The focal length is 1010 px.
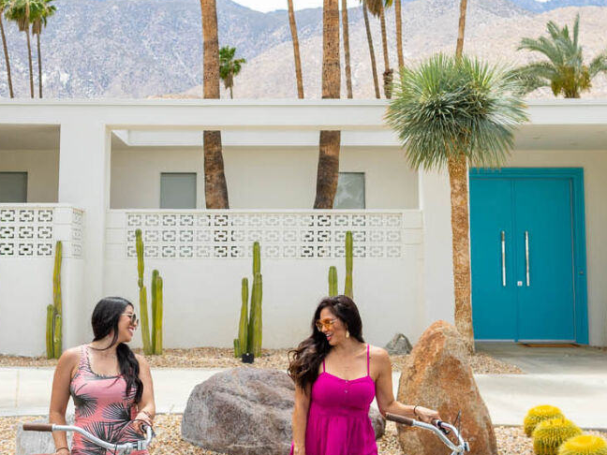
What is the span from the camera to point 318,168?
16318mm

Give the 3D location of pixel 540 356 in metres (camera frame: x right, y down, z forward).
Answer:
(3.28, 1.76, 14.34)

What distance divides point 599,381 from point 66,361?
7.75m

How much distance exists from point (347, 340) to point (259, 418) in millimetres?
3040

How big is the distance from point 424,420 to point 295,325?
9330 mm

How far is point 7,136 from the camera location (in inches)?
600

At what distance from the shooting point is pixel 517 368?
1205cm

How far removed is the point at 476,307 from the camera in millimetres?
16556

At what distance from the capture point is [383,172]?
686 inches

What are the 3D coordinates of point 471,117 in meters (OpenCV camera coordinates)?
(1.95, -1.29, 11.83)

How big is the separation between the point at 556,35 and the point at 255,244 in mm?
24371

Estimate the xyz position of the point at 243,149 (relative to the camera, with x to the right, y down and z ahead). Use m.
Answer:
(-1.05, -1.36, 17.45)

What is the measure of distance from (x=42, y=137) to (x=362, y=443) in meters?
12.0

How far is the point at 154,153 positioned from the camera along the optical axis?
17.3 metres

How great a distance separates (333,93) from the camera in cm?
1656

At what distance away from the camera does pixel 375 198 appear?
17341mm

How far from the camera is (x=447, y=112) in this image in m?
11.8

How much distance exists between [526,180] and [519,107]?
4706 millimetres
